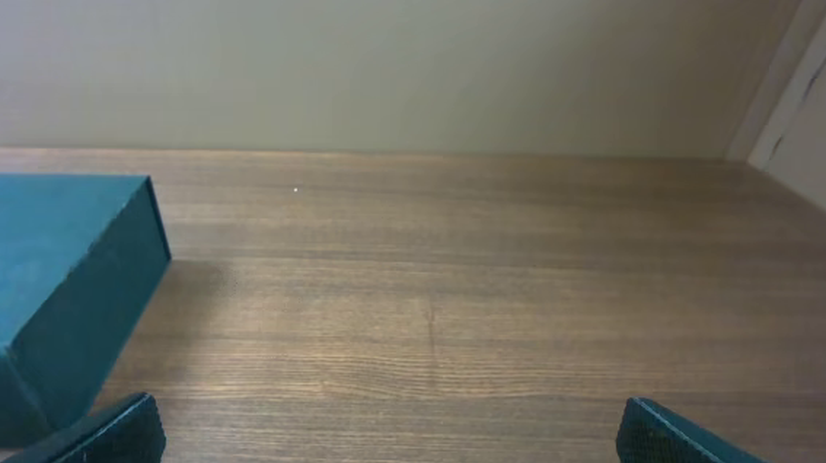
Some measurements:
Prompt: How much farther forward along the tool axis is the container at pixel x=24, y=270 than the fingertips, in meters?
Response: ~0.163 m

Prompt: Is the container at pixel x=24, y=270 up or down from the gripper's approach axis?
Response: down

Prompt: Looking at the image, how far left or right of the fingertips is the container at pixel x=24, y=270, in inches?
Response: left 8.3 in

